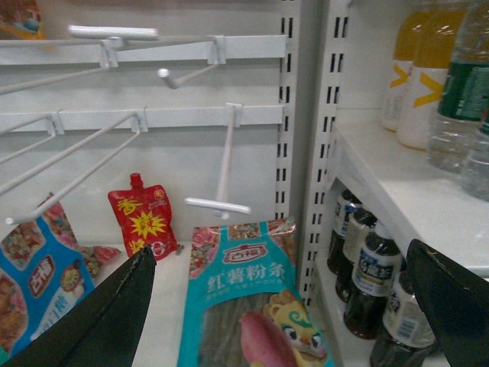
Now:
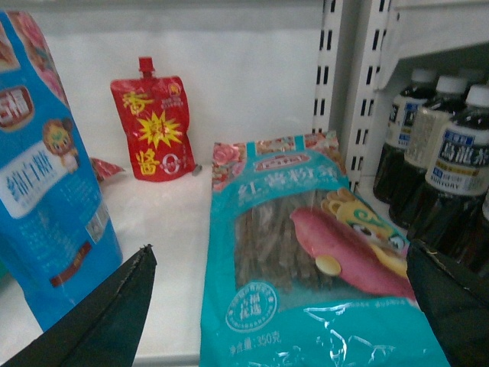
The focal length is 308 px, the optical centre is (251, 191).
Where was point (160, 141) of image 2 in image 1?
[149, 232]
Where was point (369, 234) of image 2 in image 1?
[295, 338]
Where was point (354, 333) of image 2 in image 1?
out of view
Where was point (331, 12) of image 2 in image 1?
[285, 131]
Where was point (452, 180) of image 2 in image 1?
[367, 285]
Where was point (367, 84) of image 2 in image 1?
[318, 181]
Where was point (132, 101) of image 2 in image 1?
[125, 205]
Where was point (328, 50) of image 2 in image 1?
[284, 157]
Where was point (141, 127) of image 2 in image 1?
[133, 223]
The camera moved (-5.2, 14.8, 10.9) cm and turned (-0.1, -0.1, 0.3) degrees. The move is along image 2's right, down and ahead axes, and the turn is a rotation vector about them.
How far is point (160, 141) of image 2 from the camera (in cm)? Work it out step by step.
Same point in image 1: (149, 232)
Lens distortion: small
With the camera's turn undone = (149, 232) rotated by (0.1, 0.1, -0.3) degrees = (150, 232)
Parallax in y = 232 - 141 = 91 px
Pixels from centre = 232 - 191 = 41 px
Depth = (focal length × move down - pixels from centre × move ahead) / parallax = (308 × 14.8 - 41 × 10.9) / 91 = (4558.4 - 446.9) / 91 = 4111.5 / 91 = 45.2 cm
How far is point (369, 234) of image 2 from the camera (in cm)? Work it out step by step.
Same point in image 1: (295, 338)
Lens distortion: small
With the camera's turn undone = (295, 338) rotated by (0.1, 0.1, -0.3) degrees = (296, 337)
Parallax in y = 337 - 234 = 103 px
Pixels from centre = 337 - 191 = 146 px
Depth = (focal length × move down - pixels from centre × move ahead) / parallax = (308 × 14.8 - 146 × 10.9) / 103 = (4558.4 - 1591.4) / 103 = 2967 / 103 = 28.8 cm
